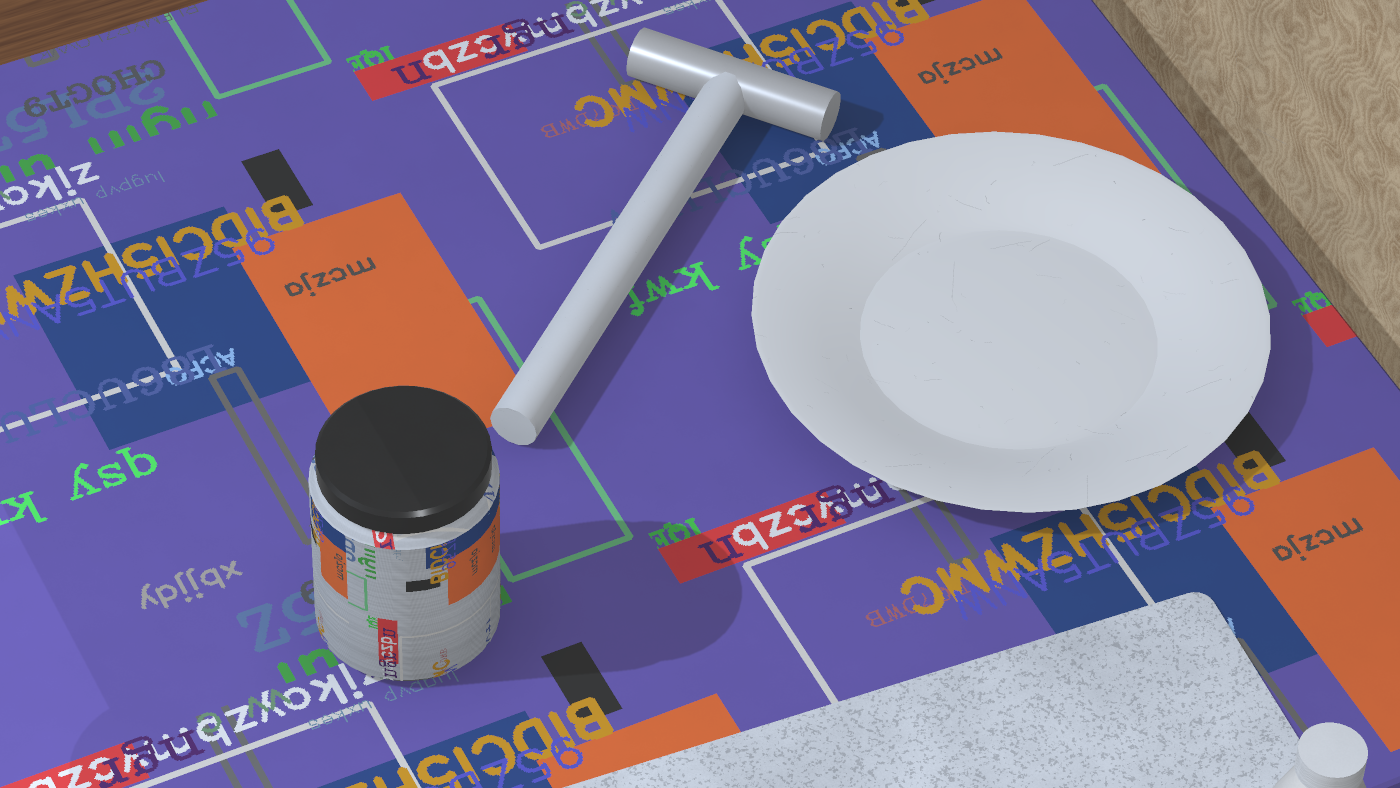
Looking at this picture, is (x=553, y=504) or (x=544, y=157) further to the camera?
(x=544, y=157)

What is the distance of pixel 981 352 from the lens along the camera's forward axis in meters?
2.414

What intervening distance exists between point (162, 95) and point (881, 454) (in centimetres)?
44.7

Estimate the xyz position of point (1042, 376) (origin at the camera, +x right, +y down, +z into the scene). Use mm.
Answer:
(170, -9, 2405)

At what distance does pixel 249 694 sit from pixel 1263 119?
63.4cm

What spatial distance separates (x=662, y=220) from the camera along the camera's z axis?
2447 mm

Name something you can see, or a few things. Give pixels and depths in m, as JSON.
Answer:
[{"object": "hammer", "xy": [655, 204], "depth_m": 2.448}]

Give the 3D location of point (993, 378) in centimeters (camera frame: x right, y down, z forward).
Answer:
(14.5, -0.8, 240.3)

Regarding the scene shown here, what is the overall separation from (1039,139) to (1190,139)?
87 millimetres

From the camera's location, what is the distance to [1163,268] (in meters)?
2.449

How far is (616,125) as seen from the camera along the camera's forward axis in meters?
2.520

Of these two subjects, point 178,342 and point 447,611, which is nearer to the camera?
point 447,611

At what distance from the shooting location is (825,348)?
240.5 centimetres

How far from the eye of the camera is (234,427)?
2373 mm

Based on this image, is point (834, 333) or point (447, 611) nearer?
point (447, 611)

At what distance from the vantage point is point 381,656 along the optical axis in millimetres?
2251

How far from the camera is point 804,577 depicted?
2319 mm

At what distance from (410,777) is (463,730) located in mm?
36
